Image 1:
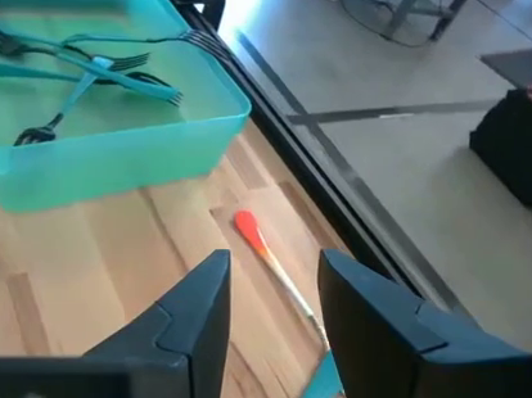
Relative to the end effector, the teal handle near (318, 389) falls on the right.
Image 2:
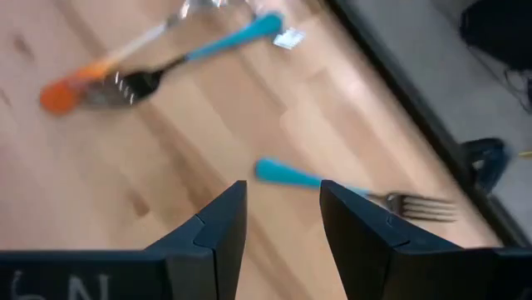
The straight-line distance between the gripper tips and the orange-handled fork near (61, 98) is 7.4 inches.
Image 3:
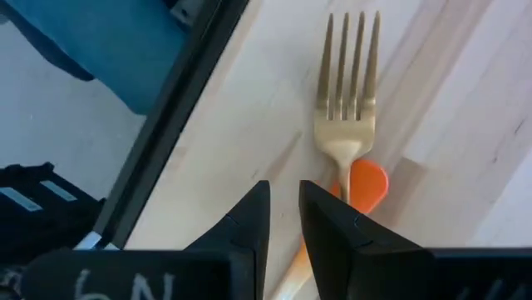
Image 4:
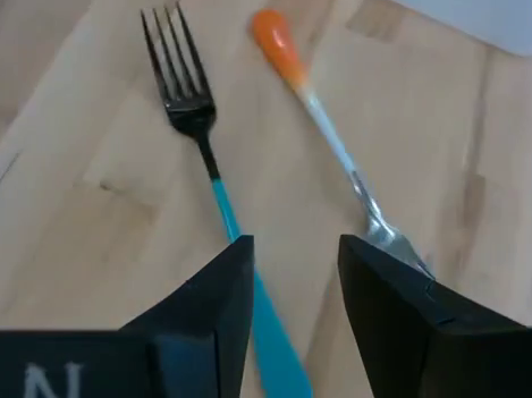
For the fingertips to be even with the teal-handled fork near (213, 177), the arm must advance 3.1 inches.
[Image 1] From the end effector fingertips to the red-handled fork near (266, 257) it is 8.0 inches.
